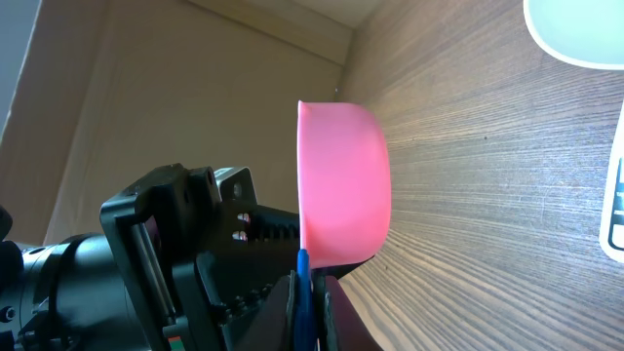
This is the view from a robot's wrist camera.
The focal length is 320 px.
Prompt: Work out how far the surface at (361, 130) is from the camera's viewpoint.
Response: roughly 0.111 meters

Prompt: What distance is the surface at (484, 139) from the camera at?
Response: roughly 0.317 meters

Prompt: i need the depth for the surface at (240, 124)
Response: roughly 0.811 meters

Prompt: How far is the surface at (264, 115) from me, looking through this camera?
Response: roughly 0.825 meters

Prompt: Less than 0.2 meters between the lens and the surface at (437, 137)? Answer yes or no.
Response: no

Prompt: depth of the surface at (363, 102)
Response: roughly 0.662 meters

